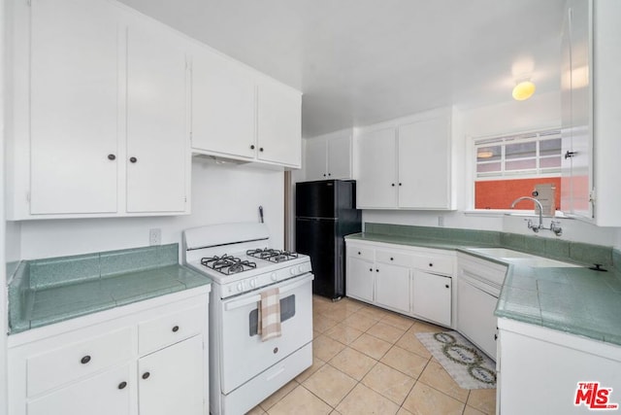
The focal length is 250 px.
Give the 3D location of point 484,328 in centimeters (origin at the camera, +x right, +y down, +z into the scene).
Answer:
(149, 103, 215)

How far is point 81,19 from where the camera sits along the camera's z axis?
4.18ft

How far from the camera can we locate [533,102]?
101 inches

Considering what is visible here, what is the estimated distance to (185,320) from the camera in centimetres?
142

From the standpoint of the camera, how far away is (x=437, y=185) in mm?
2885

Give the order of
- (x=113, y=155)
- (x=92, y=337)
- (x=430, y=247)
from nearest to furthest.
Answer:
(x=92, y=337) → (x=113, y=155) → (x=430, y=247)

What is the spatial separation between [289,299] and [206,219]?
973 millimetres

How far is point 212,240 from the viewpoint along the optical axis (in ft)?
6.69

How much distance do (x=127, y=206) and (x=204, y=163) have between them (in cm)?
79

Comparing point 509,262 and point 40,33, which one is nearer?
point 40,33

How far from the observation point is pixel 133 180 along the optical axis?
146 centimetres

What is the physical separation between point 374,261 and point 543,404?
7.14 feet

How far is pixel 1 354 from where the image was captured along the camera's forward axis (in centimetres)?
91

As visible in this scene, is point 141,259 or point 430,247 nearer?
point 141,259

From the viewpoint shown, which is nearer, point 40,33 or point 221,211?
point 40,33

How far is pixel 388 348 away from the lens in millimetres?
2332

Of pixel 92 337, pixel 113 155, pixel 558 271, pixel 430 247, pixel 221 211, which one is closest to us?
pixel 92 337

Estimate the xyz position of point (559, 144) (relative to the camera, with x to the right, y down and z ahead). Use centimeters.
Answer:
(250, -63, 253)

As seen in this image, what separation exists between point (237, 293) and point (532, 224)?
103 inches

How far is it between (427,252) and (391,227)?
2.75 feet

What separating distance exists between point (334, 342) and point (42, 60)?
9.13ft

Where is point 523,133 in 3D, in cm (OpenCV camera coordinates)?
(223, -77, 264)

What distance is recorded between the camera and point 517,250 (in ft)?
8.01
